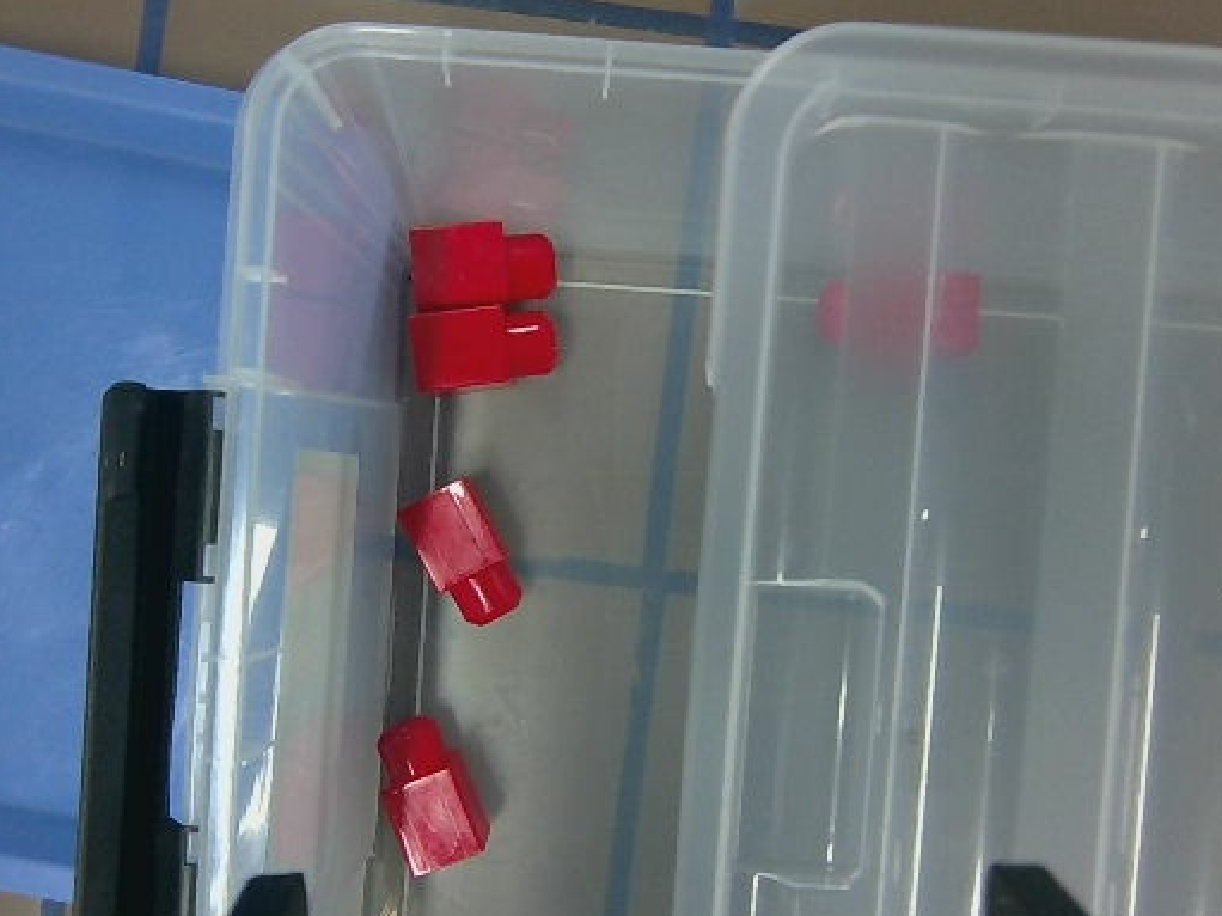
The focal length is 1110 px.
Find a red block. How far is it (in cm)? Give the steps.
Location: (434, 807)
Edge pixels: (399, 725), (456, 862)
Span in the image = √((456 − 399)² + (862 − 725)²) = 148 px
True span ≈ 5.8 cm
Depth = focal length × true span / span in the image = 1110 × 5.8 / 148 = 43.5 cm
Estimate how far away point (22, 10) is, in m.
0.464
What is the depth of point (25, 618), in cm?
46.6
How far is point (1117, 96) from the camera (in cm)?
29.4
